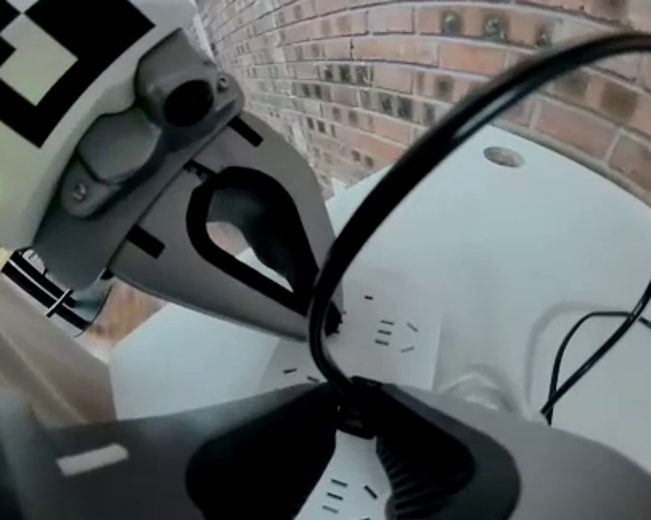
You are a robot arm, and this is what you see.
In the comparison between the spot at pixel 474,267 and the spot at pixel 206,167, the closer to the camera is the spot at pixel 206,167.
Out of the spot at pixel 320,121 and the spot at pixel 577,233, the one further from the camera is the spot at pixel 320,121.
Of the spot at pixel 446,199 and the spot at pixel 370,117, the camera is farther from the spot at pixel 370,117.
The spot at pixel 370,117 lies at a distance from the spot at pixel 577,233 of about 54 centimetres.
